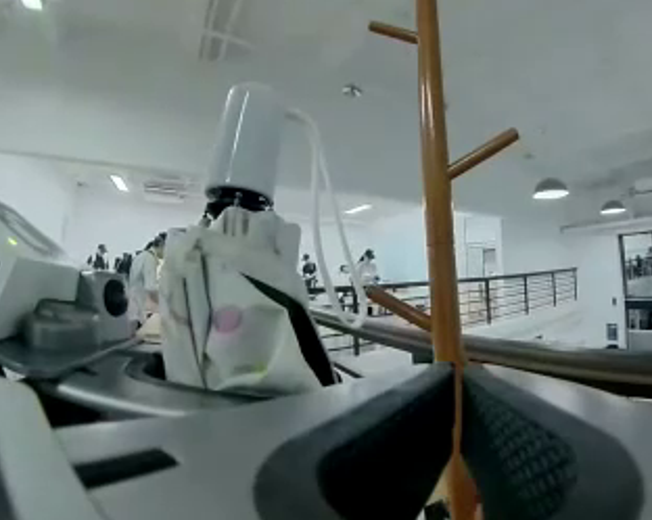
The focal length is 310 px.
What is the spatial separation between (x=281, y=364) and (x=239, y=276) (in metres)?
0.040

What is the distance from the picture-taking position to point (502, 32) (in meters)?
2.353

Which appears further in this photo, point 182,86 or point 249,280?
point 182,86

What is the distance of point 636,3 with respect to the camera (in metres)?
1.320

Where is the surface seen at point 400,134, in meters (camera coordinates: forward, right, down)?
(4.207, 0.968, -1.778)

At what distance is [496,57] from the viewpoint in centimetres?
272.3

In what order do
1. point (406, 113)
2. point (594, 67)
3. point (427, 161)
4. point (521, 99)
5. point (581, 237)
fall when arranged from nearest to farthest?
point (427, 161)
point (594, 67)
point (521, 99)
point (406, 113)
point (581, 237)

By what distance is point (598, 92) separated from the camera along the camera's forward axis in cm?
266.8

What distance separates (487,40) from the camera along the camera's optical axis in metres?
2.524

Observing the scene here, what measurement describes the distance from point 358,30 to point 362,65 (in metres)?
0.564

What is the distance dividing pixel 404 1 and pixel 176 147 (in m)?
3.071

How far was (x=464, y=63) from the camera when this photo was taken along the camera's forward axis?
9.713 ft

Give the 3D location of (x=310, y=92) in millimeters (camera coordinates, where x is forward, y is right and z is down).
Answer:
(3756, -306, -2038)

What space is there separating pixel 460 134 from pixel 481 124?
1.204 ft

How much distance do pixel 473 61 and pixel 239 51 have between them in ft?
8.741

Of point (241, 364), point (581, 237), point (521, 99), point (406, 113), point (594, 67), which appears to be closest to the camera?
point (241, 364)

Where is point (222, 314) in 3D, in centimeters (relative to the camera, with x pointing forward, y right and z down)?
(13.6, -4.2, 2.2)

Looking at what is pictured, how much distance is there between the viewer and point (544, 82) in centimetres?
285.8

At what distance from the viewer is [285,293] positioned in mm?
153

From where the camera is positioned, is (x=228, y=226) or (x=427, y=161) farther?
(x=427, y=161)

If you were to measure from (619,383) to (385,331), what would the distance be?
0.749m

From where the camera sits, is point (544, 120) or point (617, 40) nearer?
point (617, 40)

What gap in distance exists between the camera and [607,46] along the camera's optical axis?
6.452 feet
